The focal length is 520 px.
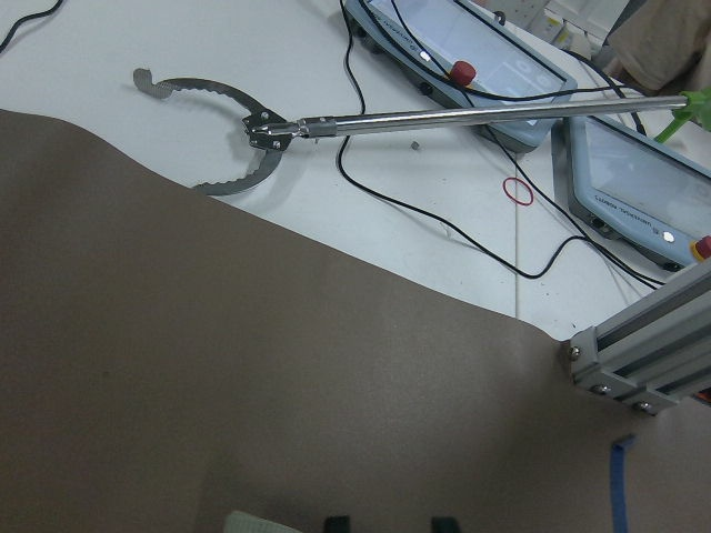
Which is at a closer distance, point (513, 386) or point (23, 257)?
point (23, 257)

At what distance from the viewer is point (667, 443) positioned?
32.8 cm

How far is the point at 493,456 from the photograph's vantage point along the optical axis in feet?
0.901

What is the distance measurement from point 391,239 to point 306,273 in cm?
20.2

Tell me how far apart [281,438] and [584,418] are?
18.8cm

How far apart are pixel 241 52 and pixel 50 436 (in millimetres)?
453

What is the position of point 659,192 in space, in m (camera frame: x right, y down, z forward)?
(0.401, -0.102, 0.682)

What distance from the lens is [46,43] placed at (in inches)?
17.61

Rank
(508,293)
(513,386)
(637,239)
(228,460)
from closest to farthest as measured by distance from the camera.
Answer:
(228,460), (513,386), (508,293), (637,239)

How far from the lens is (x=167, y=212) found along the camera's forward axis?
0.913ft

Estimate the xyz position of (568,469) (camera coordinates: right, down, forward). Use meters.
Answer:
(0.119, 0.112, 0.288)

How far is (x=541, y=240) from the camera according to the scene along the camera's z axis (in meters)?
0.570

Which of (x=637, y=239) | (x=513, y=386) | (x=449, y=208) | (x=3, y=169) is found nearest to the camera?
(x=3, y=169)

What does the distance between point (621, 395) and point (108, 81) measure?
0.472m

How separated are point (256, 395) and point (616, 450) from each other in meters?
0.218

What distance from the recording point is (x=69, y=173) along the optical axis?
0.268 metres

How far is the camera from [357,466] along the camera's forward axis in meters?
0.243

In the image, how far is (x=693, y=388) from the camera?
30.3cm

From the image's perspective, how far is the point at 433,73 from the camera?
0.614 m

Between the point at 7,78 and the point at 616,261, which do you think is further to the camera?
the point at 616,261

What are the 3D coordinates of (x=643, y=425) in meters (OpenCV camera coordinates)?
(0.182, 0.099, 0.327)

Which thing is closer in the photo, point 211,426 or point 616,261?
point 211,426

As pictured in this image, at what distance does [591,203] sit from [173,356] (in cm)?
52.3
